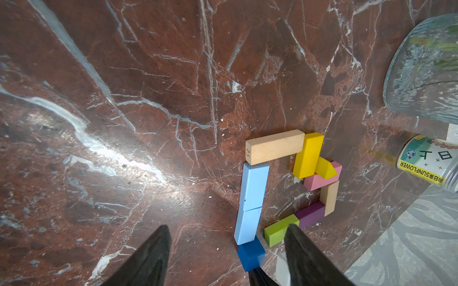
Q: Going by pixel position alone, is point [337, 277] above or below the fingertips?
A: below
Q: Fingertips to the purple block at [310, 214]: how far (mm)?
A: 247 mm
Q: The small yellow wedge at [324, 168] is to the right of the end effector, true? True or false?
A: true
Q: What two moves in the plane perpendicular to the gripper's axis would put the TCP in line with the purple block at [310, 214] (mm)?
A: right 145 mm, down 146 mm
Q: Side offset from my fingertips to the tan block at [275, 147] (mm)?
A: right 55 mm
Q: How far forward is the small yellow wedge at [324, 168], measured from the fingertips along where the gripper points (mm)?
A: 124 mm
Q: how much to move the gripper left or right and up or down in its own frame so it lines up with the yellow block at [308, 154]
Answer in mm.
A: right 109 mm, down 25 mm
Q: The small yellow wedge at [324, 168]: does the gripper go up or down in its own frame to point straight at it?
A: down
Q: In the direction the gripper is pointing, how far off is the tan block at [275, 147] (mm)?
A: 105 mm
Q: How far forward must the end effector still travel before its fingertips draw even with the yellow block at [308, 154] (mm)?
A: 125 mm
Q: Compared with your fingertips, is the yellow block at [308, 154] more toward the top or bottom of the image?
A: top
